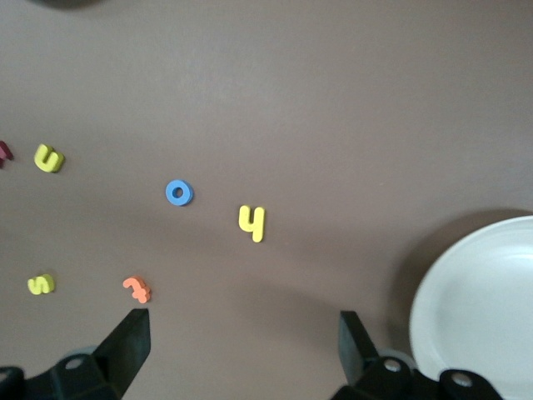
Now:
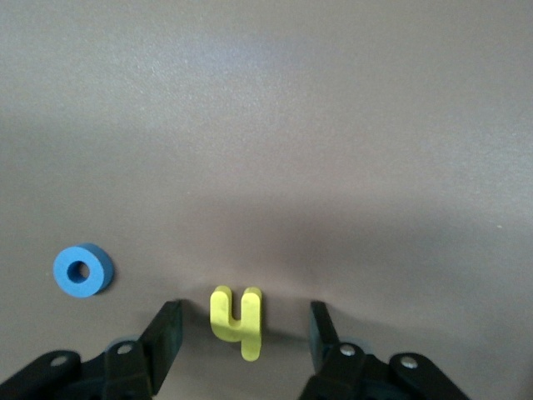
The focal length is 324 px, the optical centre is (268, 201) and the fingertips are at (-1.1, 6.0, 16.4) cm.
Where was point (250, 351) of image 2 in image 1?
[257, 237]
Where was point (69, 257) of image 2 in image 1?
[174, 185]
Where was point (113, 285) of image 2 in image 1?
[192, 201]
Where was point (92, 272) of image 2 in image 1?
[184, 193]
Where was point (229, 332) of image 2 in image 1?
[247, 226]
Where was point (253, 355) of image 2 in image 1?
[258, 239]
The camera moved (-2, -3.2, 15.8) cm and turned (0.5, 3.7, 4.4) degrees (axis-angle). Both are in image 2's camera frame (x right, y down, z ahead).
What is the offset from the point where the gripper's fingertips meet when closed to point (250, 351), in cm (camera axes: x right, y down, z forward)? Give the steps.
In image 1: (257, 237)
Lens distortion: small
With the camera's turn undone = (257, 237) rotated by (-0.5, -3.7, -4.4) degrees = (239, 242)
Disparity in y = 242 − 351 = -109 px
Pixels from centre = 242 − 201 = 41 px
Depth = (focal length × move down − pixels from centre × move ahead) ÷ disparity = (324 × (-3.2) − 41 × 15.8) ÷ (-109) = (-1036.8 − 647.8) ÷ (-109) = -1684.6 ÷ (-109) = 15.5 cm
Right of the camera = (x − centre x) × depth ÷ focal length = (250 − 268) × 15.5 ÷ 324 = -0.9 cm
Down from the camera = (y − centre y) × depth ÷ focal length = (351 − 201) × 15.5 ÷ 324 = 7.2 cm
From the fingertips = (right, down, depth) − fingertips = (-0.9, 7.2, 15.5) − (-1.1, 6.0, 16.4) = (0.2, 1.2, -0.9) cm
Between the fingers? maybe
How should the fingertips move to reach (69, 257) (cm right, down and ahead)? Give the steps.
In image 1: (174, 185)
Lens distortion: small
With the camera's turn undone = (174, 185) rotated by (-0.5, -3.7, -4.4) degrees = (150, 196)
Disparity in x = 150 − 69 = 81 px
Pixels from centre = 150 − 268 = -118 px
Depth = (focal length × move right − pixels from centre × move ahead) ÷ disparity = (324 × (-2) − (-118) × 15.8) ÷ 81 = (-648 − (-1864.4)) ÷ 81 = 1216.4 ÷ 81 = 15.0 cm
Right of the camera ≈ -9.4 cm
Down from the camera ≈ 2.6 cm
From the fingertips = (right, down, depth) − fingertips = (-9.4, 2.6, 15.0) − (-1.1, 6.0, 16.4) = (-8.3, -3.4, -1.4) cm
Between the fingers? no
